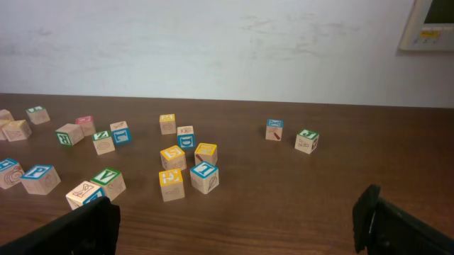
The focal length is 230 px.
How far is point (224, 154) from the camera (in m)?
0.417
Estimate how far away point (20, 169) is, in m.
0.354
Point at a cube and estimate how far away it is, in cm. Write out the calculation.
Location: (171, 178)
Edge pixels: (169, 170), (174, 199)
Apparent size = √((174 − 169)² + (199 − 170)²) = 29 px
Actual size ≈ 4.0 cm
Depth = focal length × actual size / apparent size = 230 × 4.0 / 29 = 31.7 cm
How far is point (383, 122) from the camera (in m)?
0.515
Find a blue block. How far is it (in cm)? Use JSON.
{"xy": [120, 134], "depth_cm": 44.3}
